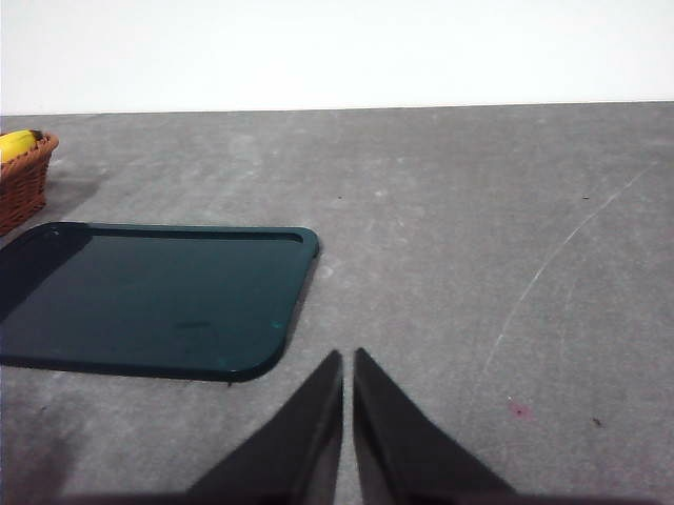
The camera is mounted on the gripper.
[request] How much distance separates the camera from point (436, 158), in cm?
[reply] Approx. 53.0 centimeters
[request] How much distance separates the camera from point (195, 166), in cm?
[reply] Approx. 55.2 centimeters
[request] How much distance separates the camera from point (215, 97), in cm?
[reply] Approx. 71.9 centimeters
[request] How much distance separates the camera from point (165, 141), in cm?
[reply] Approx. 63.4 centimeters
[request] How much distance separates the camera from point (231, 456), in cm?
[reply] Approx. 7.6 centimeters
